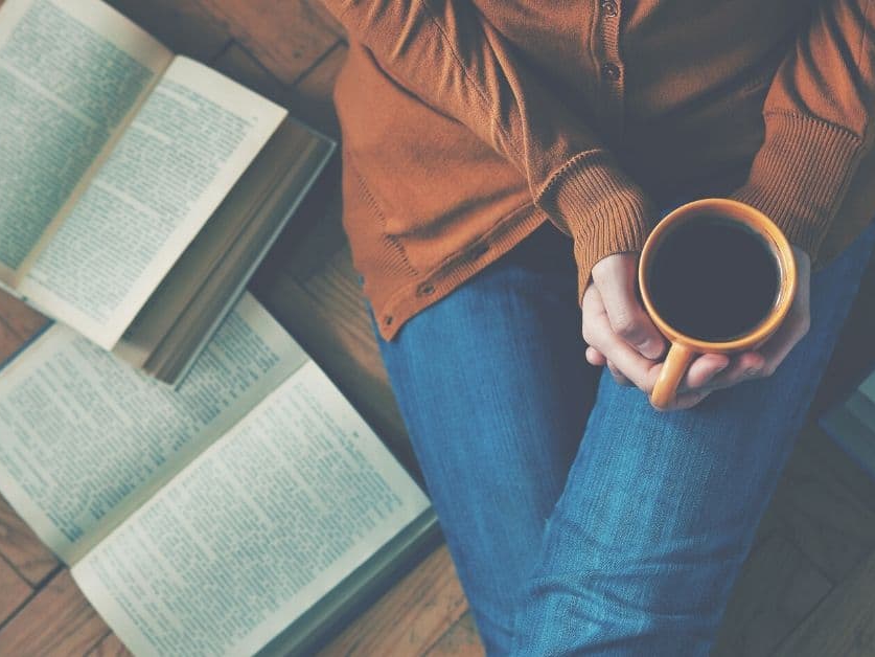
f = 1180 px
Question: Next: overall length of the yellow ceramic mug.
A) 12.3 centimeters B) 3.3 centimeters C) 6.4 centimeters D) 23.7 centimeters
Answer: A

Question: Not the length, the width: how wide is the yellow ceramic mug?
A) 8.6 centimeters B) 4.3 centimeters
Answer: A

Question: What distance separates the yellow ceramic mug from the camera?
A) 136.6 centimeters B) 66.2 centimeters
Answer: B

